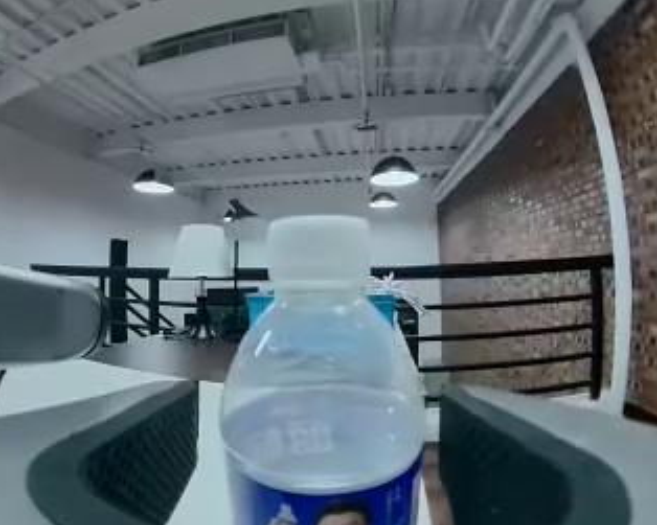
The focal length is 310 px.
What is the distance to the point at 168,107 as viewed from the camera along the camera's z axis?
10.340 feet

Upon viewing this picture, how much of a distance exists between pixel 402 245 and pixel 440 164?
1449 millimetres

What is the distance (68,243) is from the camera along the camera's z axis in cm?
330.3

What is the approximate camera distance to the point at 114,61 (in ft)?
7.22

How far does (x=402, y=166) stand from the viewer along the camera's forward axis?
283.9 cm

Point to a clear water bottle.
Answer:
[321,521]

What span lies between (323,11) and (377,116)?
54.32 inches

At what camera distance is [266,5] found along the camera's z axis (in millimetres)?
1583

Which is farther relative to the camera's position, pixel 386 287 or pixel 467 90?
pixel 467 90

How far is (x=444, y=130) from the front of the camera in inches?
153.09

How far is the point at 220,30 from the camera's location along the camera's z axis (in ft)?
6.42

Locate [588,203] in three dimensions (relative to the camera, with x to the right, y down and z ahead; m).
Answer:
(1.693, -0.338, 1.692)

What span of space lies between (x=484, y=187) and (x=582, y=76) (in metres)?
2.07

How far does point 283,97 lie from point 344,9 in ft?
4.51

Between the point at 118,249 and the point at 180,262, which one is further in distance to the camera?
the point at 118,249

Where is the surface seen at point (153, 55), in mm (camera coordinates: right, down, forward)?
(-1420, -1644, 2020)

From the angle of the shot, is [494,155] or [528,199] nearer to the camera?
[528,199]

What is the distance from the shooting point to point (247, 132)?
3.40 meters
